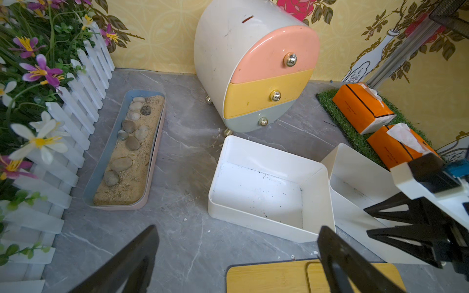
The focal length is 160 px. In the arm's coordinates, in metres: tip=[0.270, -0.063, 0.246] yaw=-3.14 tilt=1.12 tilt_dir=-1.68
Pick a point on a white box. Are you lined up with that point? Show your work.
White box: at (269, 194)
Going straight down, the gripper lands at: (206, 259)
Offset right in the picture ≈ 0.130 m
Offset up in the picture ≈ 0.115 m
Picture right, in the arm's axes = (cos(yaw), sin(yaw)) = (cos(-3.14), sin(-3.14)) = (-1.000, -0.002)
Picture up, in the arm's axes = (-sin(yaw), cos(yaw)) = (0.002, -1.000)
Move = offset right × picture right + offset up × picture up = 0.130 × (-1.000, -0.002) + 0.115 × (0.002, -1.000) = (-0.130, -0.115) m
New position = tip + move = (0.270, -0.063) + (-0.130, -0.115) = (0.140, -0.178) m
Length of the move = √((-0.130)² + (-0.115)²) = 0.174 m
Lined up (within 0.02 m)? 0.174 ≥ 0.02, so no
